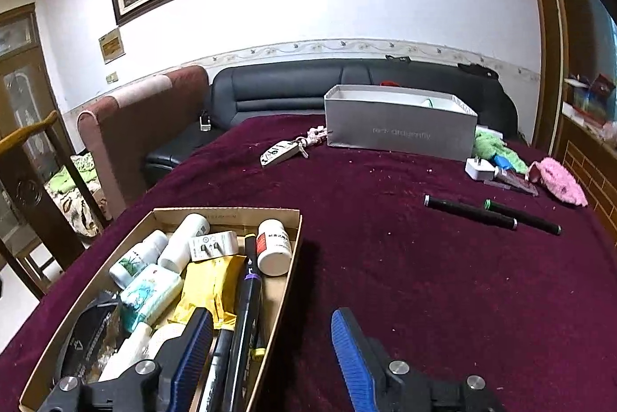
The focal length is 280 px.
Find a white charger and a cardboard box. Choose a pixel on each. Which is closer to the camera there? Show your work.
White charger: at (213, 245), depth ≈ 27.2 cm
Cardboard box: at (387, 118), depth ≈ 41.2 cm
Depths: 27.2 < 41.2
Closer: white charger
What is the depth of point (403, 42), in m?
1.122
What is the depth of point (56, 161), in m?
2.258
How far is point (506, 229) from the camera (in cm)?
26.9
